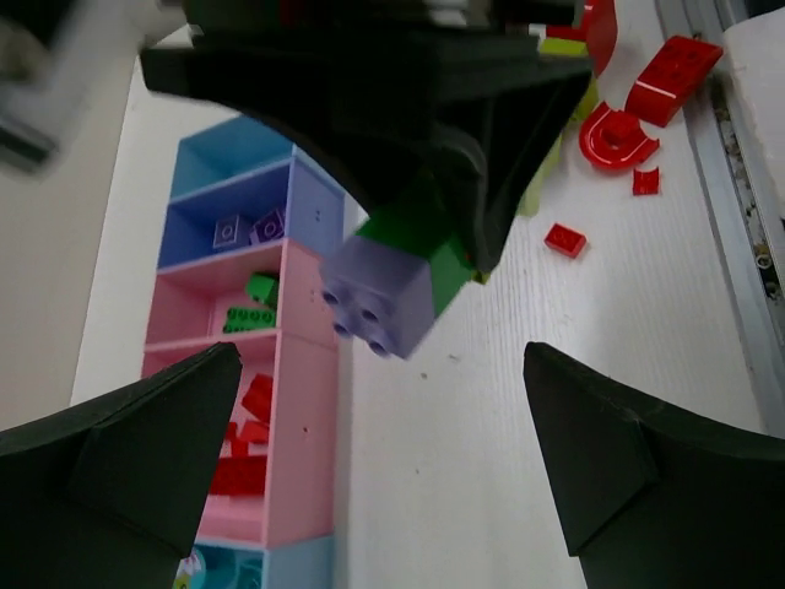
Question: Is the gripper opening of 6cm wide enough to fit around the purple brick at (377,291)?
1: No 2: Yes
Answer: 2

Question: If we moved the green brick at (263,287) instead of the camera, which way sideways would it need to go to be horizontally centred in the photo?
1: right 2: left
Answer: 1

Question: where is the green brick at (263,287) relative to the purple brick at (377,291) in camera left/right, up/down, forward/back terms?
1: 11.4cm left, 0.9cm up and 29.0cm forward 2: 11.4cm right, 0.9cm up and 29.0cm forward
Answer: 1

